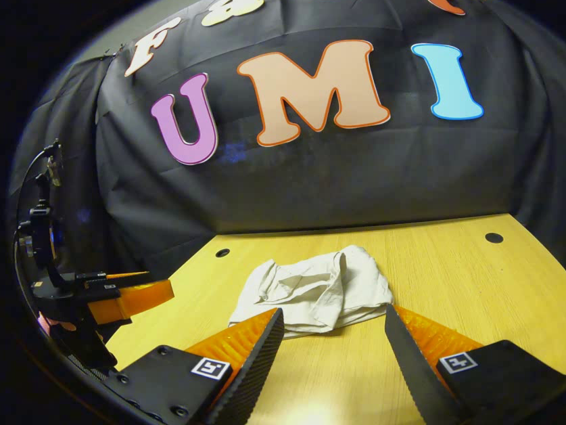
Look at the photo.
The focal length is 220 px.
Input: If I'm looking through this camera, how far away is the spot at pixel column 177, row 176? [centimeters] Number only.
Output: 76.8
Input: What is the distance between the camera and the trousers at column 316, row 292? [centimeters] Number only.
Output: 35.0
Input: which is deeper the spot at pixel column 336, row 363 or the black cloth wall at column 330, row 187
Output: black cloth wall at column 330, row 187
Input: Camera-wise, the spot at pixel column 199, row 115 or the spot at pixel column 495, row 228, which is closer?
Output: spot at pixel column 495, row 228
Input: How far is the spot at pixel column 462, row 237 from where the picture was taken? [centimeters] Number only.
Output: 43.0
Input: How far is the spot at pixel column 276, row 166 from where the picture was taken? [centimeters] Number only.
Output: 63.4
